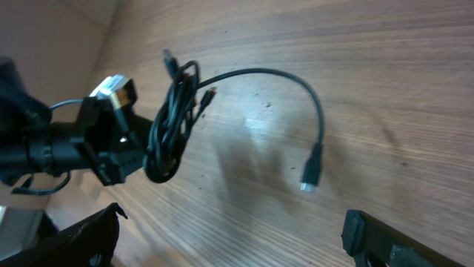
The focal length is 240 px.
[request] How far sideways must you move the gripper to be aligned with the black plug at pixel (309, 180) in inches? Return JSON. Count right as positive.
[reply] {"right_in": 3.7}
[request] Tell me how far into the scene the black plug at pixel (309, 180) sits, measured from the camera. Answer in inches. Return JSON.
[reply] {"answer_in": 12.1}
